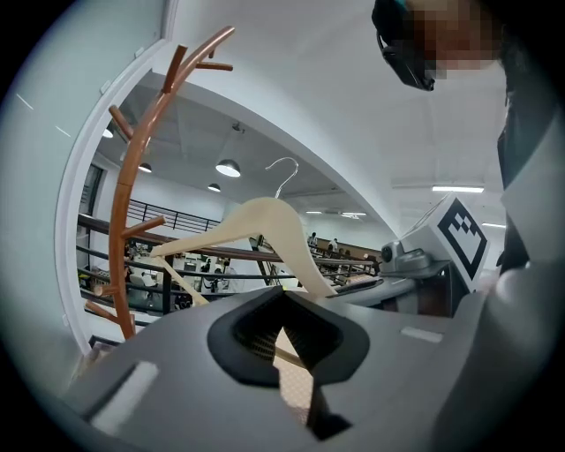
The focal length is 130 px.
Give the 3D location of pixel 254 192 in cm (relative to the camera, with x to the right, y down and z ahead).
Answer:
(-154.0, -171.7, 718.9)

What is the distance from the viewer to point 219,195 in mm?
6640

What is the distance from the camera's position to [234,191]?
667.2 cm

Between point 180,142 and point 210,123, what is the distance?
2.016 meters

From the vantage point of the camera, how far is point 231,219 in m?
0.168

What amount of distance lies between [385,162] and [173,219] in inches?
345.22

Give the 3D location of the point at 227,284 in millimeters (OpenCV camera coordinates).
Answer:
(-2300, 2550, 5043)

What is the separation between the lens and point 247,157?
14.286ft

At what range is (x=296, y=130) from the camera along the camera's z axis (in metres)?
1.265

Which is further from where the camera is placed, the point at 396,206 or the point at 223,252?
the point at 396,206

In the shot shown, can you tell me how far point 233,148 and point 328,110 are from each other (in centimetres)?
331.6

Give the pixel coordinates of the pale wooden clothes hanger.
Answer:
(264, 216)

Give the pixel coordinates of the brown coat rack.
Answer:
(119, 266)

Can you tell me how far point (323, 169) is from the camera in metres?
1.731

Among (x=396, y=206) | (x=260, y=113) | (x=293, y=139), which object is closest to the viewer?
(x=260, y=113)

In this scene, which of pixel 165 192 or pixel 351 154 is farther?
pixel 165 192

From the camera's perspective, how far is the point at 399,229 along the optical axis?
5116 millimetres

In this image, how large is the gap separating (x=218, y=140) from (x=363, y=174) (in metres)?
4.209

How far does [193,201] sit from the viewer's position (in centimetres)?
592.7
